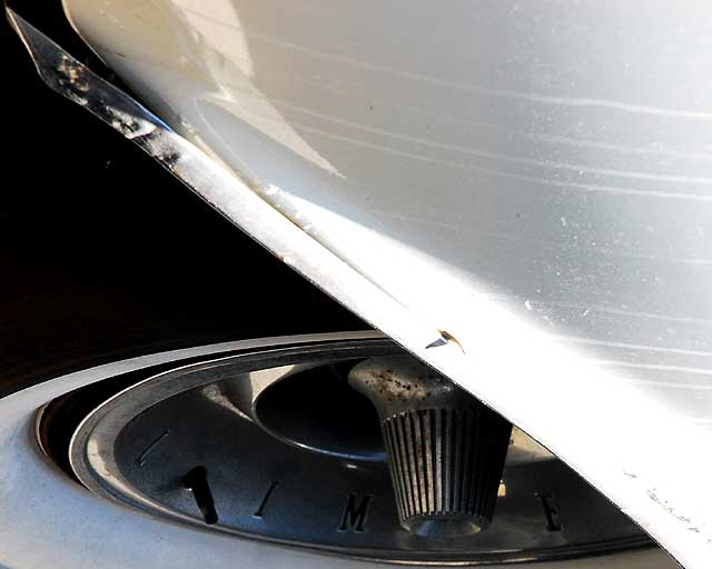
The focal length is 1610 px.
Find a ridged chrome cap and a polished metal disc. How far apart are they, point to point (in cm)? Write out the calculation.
Ridged chrome cap: pixel (435, 446), depth ~ 82.4 cm
Polished metal disc: pixel (314, 463), depth ~ 94.0 cm
Difference in the image plane ~ 6.9 cm
Depth difference = 94.0 - 82.4 = 11.6 cm
Straight-line distance = sqrt(difference in the image plane**2 + depth difference**2) = sqrt(6.9**2 + 11.6**2) = 13.5 cm
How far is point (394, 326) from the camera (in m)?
0.58
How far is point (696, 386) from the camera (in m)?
0.58
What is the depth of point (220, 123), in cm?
56.2
